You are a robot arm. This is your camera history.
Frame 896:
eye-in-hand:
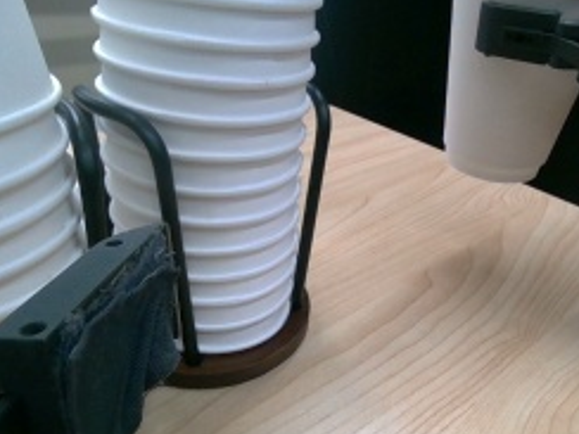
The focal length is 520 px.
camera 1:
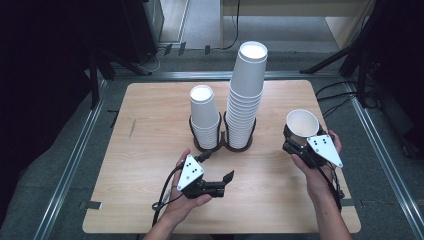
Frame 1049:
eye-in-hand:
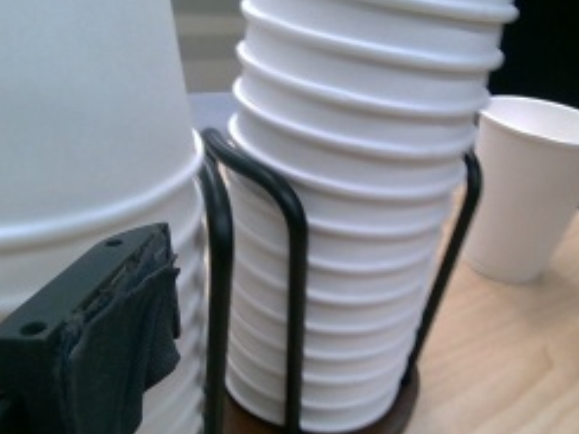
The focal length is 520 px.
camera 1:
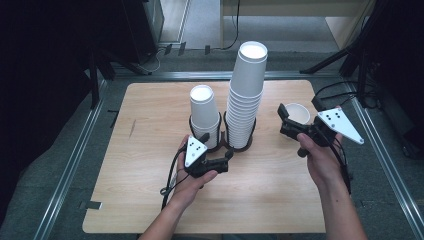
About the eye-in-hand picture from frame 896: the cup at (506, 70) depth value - 0.26 m
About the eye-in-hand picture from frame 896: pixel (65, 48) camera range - 1.57 m
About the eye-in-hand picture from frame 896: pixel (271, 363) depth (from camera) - 0.25 m
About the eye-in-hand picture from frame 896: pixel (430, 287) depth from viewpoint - 0.32 m
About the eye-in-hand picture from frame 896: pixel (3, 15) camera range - 0.15 m
